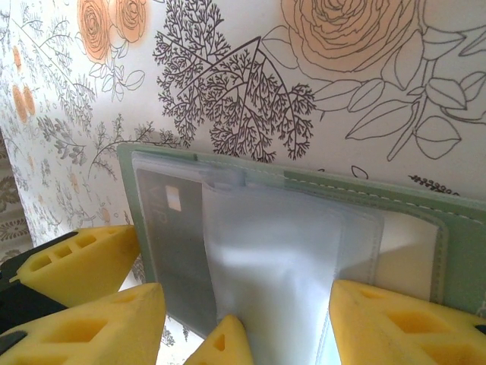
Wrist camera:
With columns numbered from the left edge, is the column shift that would bring the thin leaf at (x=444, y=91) to the centre negative or positive?
Answer: Negative.
To push the thin leaf away from the gripper, which side of it should your hand go on, right or left, as seen from the camera?
Answer: Left.
Which half of the photo could be discarded by mistake without losing the part of the sage-green soft card holder at (x=458, y=273), left or right?
Answer: Left.
